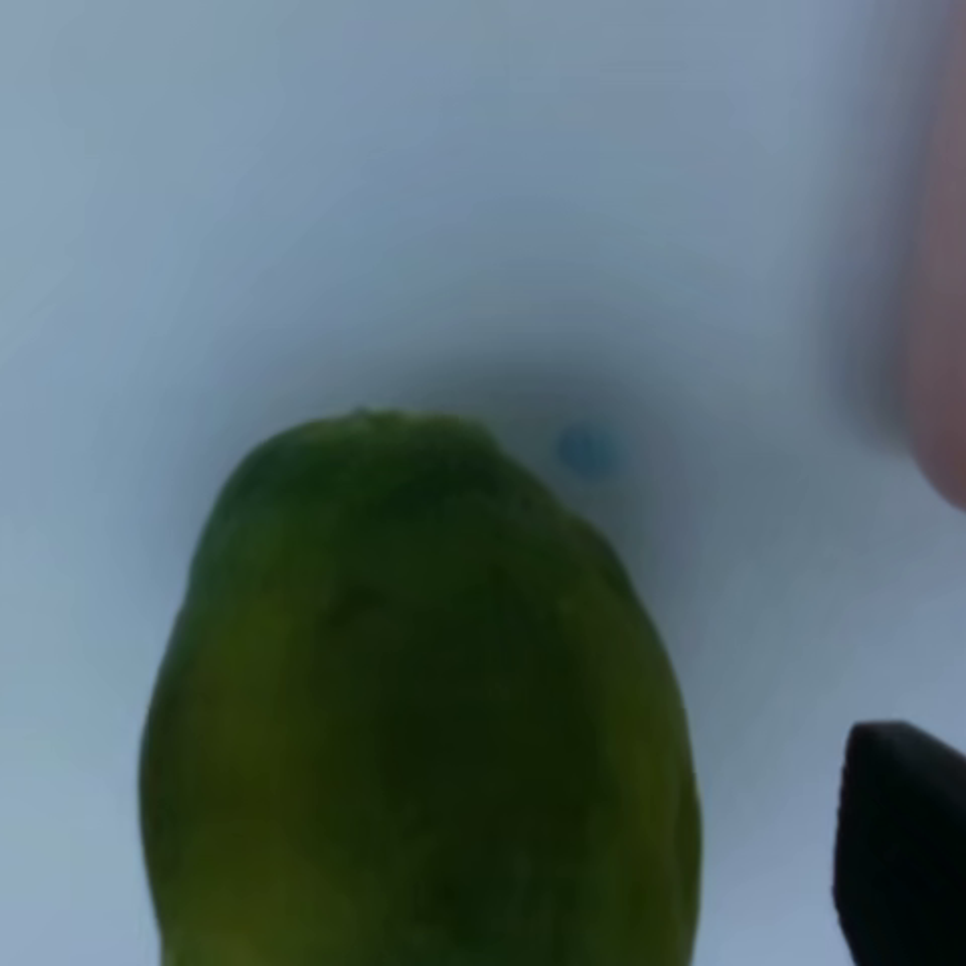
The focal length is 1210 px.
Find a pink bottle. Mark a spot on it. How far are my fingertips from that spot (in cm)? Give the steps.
Where the fingertips would meet: at (385, 803), depth ≈ 12.0 cm
Pink bottle: at (956, 302), depth ≈ 15.0 cm
Ahead = object depth - fingertip depth = 15.0 - 12.0 = 3.0 cm
Right of the fingertips ≈ 7.1 cm
Down from the fingertips ≈ -5.4 cm
Straight-line distance = √(ahead² + right² + down²) = √(3.0² + 7.1² + (-5.4)²) = 9.4 cm
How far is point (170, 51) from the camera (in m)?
0.154
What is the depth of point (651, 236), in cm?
15.6
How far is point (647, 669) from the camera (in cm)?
12.6
